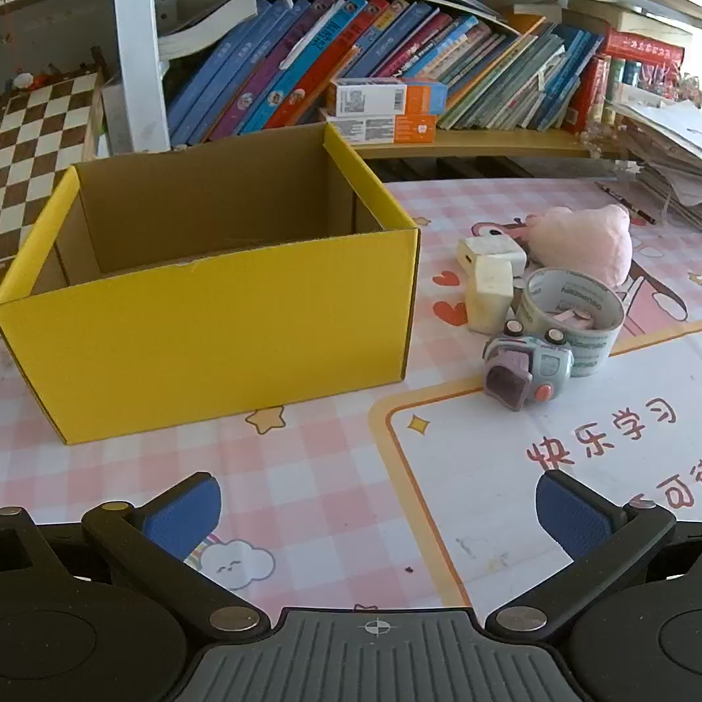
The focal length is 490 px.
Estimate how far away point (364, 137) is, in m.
0.560
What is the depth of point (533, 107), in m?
0.657
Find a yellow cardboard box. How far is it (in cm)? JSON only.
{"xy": [245, 273], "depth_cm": 23.9}
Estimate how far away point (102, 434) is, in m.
0.278
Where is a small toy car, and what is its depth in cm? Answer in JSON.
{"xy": [526, 368], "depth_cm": 30.2}
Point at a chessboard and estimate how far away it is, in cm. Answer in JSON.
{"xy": [44, 131], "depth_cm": 39.9}
